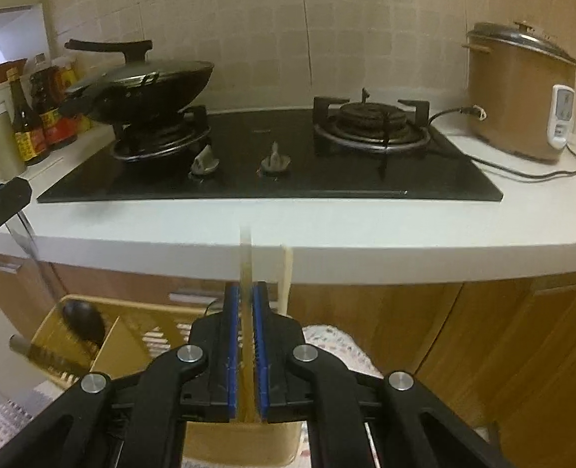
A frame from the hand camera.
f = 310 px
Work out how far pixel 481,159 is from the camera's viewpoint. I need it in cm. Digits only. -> 44
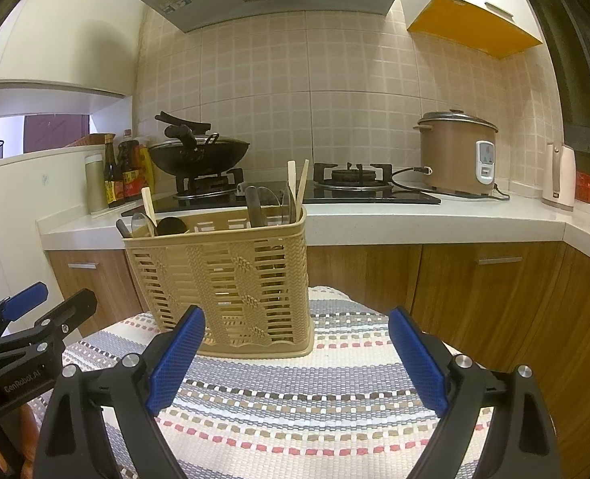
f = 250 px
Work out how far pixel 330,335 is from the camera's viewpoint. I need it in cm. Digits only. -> 27
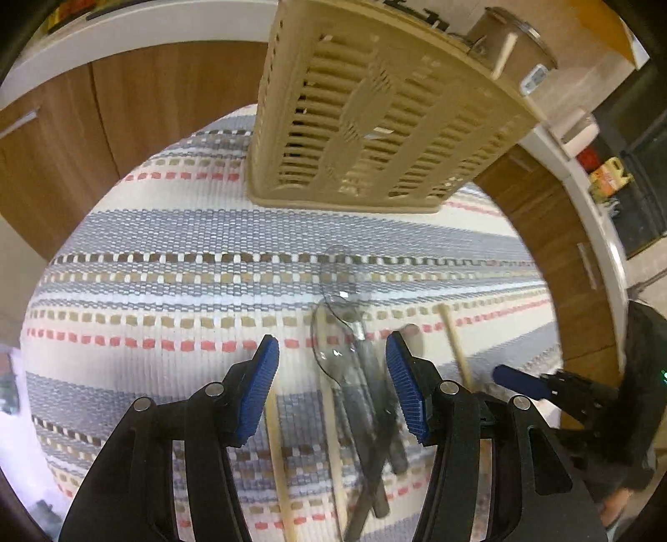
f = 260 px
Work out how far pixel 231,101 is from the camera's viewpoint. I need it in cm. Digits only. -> 25
